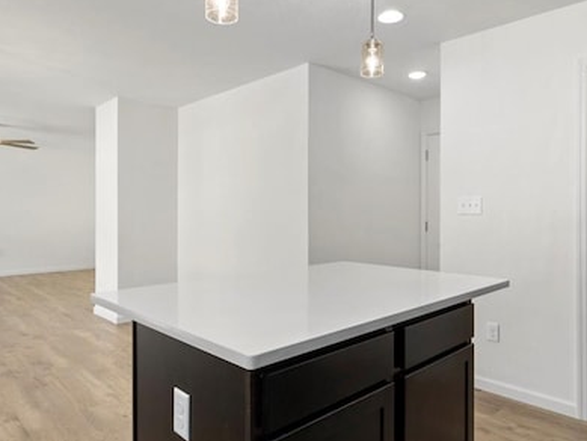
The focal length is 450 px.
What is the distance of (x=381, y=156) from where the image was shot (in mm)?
4458

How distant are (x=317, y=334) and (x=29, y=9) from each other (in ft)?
9.48

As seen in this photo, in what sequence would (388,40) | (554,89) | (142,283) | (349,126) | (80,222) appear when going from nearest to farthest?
(554,89) → (388,40) → (349,126) → (142,283) → (80,222)

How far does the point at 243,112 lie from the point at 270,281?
2931mm

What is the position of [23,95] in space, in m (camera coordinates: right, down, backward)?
(-2.98, -1.38, -5.12)

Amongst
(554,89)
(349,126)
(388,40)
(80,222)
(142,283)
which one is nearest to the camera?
(554,89)

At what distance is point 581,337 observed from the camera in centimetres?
262

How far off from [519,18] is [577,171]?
106cm

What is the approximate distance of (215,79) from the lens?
438 centimetres

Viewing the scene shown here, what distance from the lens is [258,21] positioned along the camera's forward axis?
9.74 ft

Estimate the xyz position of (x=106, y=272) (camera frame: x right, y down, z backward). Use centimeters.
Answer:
(-222, 62, -548)

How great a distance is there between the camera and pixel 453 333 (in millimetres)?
1673

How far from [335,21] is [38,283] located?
7168 millimetres

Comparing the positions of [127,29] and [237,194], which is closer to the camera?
[127,29]

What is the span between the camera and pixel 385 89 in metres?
4.51

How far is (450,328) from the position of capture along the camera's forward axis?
1.65 meters

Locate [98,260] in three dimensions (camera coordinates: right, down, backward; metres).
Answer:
(-2.40, 0.49, -5.71)

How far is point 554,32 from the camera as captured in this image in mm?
2719

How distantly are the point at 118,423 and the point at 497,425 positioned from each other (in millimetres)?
2229

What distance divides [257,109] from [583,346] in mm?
3290

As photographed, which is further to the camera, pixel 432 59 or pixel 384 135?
pixel 384 135

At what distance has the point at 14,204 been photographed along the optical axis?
869 cm

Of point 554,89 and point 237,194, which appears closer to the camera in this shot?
point 554,89
